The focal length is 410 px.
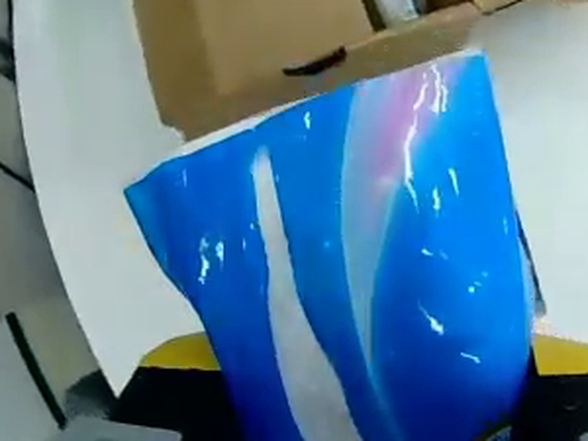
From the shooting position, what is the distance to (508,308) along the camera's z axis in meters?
0.072

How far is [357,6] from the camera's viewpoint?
0.773 feet

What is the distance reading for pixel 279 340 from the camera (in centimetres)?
8.0

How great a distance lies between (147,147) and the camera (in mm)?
279

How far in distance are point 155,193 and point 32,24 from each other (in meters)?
0.341

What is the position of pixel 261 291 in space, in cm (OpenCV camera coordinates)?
(-0.6, 1.4, 7.9)

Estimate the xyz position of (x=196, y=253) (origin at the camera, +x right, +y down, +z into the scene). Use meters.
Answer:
(-0.020, 0.007, 0.082)

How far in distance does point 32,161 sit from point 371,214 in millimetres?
341

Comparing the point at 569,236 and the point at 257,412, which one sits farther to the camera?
the point at 569,236

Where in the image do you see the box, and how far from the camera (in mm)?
[238,6], 251 mm

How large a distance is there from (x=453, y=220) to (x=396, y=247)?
0.011 meters

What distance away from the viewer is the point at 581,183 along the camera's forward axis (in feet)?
0.739

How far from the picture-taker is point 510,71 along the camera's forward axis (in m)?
0.224

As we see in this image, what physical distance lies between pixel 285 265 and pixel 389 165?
2.7 cm

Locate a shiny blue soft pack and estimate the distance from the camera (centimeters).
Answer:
(345, 300), 7.5 centimeters

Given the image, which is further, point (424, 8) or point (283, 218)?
point (424, 8)

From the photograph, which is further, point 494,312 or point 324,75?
point 324,75

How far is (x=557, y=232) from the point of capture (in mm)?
233

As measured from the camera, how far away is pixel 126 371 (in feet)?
1.033
